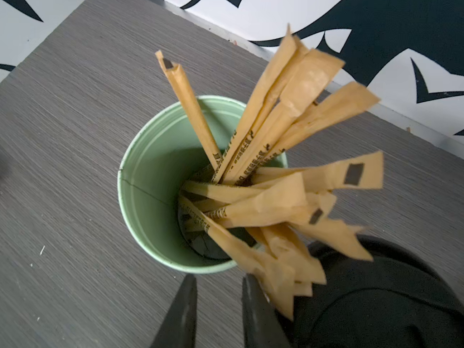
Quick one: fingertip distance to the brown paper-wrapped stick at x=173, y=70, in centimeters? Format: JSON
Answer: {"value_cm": 10.8}
